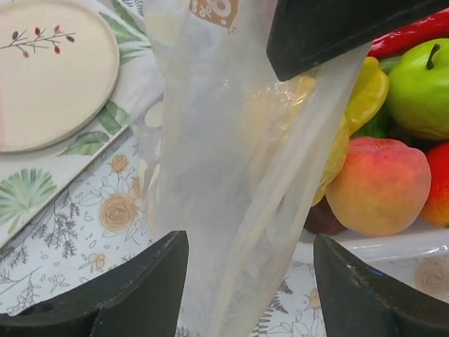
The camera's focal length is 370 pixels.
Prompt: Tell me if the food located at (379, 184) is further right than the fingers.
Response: Yes

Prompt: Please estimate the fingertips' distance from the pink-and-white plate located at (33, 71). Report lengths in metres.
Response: 0.405

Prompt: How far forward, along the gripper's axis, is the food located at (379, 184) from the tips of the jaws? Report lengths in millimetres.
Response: 86

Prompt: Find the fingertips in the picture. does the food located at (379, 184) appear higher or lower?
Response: Higher

